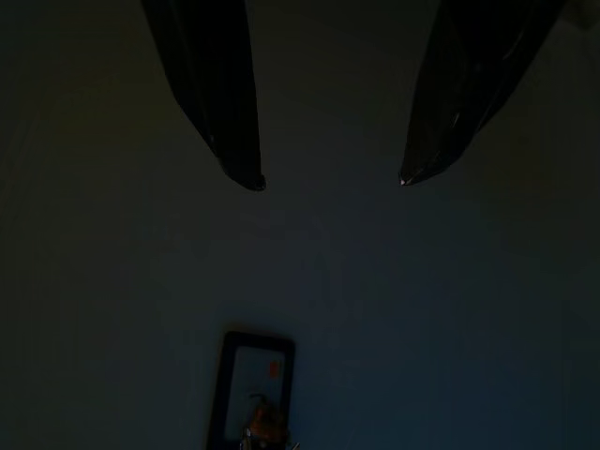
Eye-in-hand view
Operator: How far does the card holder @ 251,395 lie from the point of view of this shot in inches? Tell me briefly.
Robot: Depth: 17.2 inches.
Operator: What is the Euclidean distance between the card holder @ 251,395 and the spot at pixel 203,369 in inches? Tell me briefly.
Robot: Best guess: 2.5 inches.
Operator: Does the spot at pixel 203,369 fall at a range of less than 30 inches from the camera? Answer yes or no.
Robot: yes
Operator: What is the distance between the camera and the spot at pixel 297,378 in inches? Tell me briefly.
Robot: Somewhere near 17.9 inches.
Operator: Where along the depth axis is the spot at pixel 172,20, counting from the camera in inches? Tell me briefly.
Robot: Depth: 2.5 inches.
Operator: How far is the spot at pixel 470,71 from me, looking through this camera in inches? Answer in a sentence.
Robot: That's 2.7 inches.
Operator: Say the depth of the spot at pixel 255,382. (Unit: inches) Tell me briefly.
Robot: Looks like 17.3 inches.
